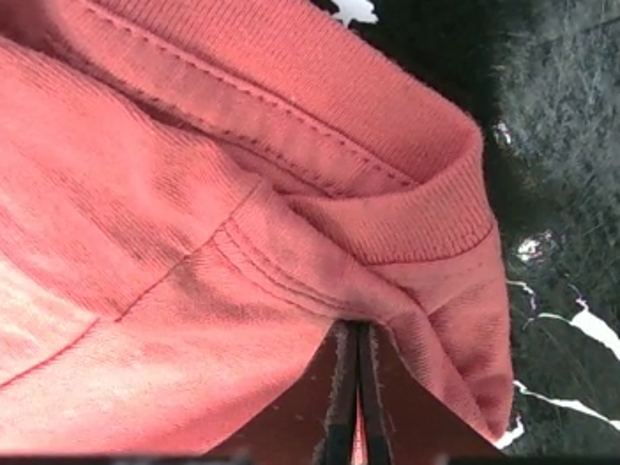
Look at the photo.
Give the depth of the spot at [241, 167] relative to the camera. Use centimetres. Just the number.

12

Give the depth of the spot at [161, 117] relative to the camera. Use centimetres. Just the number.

12

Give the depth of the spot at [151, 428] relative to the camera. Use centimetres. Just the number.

15

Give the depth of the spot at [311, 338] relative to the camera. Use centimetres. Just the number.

13

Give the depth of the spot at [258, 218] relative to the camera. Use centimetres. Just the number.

12

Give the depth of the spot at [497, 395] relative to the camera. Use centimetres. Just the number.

15

